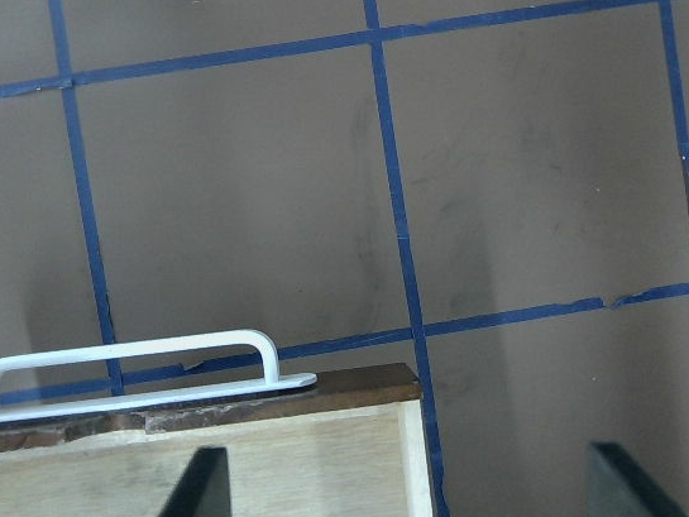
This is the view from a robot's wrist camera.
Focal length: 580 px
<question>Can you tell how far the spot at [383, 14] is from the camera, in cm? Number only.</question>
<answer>45.5</answer>
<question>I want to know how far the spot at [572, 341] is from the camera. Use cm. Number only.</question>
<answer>47.7</answer>
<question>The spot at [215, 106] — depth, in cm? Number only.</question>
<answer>46.0</answer>
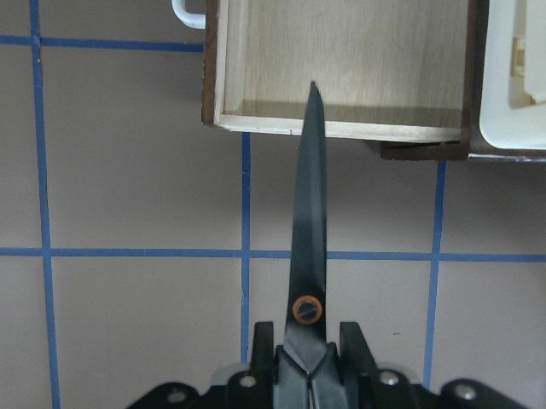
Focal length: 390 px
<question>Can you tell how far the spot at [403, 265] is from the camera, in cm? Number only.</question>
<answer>49.8</answer>
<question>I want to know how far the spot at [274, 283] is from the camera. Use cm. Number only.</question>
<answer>49.4</answer>
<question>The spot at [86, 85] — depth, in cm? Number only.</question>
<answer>45.4</answer>
